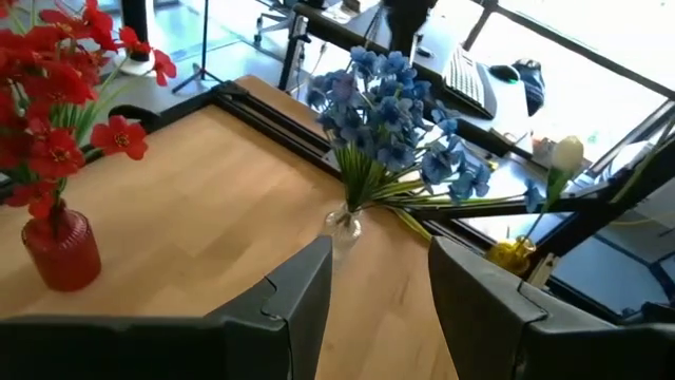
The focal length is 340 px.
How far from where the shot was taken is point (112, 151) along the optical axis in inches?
9.78

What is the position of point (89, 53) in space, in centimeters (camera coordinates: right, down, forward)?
(-20.3, -11.3, 27.2)

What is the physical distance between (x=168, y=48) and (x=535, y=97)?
9.992 feet

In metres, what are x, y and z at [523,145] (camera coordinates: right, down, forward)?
(0.539, -0.142, 1.000)

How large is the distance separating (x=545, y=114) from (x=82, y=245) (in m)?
3.903

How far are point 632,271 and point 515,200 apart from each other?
2759 mm

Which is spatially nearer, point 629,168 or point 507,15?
point 629,168

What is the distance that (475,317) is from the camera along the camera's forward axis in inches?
2.80

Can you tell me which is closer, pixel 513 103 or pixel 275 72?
pixel 513 103

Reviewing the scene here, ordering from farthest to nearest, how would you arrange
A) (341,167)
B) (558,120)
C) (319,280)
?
(558,120) → (341,167) → (319,280)

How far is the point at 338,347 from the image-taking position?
0.476 m

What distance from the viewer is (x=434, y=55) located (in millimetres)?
1026

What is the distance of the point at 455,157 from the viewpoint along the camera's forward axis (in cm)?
33.2

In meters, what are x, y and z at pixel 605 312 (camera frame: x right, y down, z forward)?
(0.530, 0.239, 0.675)

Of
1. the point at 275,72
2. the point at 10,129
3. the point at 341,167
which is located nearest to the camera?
the point at 10,129

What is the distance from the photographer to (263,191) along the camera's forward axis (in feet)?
2.061

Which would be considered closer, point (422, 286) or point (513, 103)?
point (422, 286)

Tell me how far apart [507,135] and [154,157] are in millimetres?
922

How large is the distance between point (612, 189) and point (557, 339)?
0.580 m

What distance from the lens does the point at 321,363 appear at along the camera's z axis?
45.4cm

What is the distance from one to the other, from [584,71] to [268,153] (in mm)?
3487

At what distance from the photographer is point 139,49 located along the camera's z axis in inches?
12.63

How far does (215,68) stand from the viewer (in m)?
2.537
